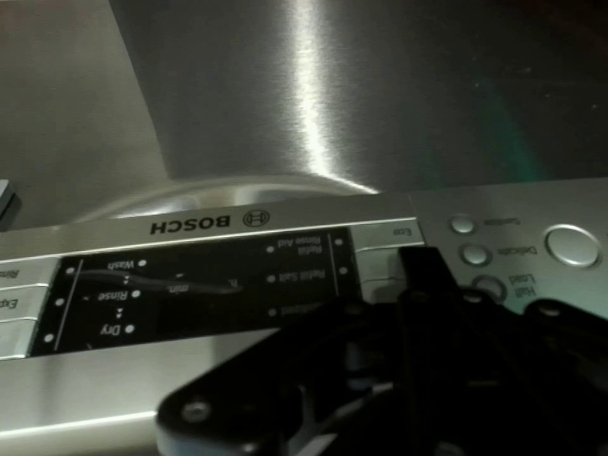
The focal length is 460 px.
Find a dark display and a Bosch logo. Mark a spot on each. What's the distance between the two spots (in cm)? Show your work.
Dark display: pixel (212, 287), depth: about 17.9 cm
Bosch logo: pixel (257, 217), depth: about 20.3 cm
Offset in the image plane: about 3.1 cm
Depth offset = 20.3 - 17.9 = 2.4 cm
Distance = sqrt(offset in the image plane^2 + depth offset^2) = sqrt(3.1^2 + 2.4^2) = 3.9 cm
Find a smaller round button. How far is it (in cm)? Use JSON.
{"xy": [463, 225], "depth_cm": 19.7}
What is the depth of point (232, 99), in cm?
33.6
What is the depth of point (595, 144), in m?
0.27
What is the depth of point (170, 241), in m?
0.19
